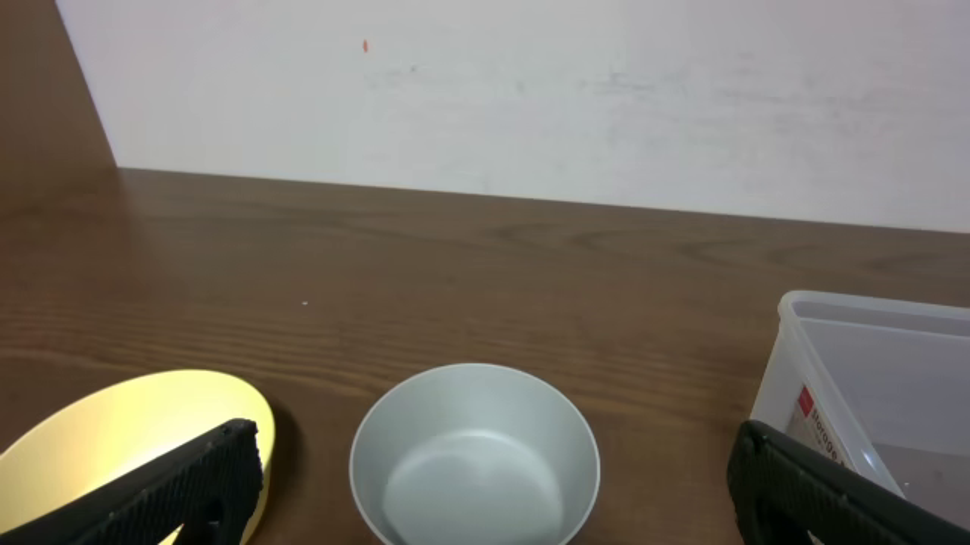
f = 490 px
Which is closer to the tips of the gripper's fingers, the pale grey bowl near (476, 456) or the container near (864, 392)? the pale grey bowl
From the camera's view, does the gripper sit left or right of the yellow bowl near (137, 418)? right
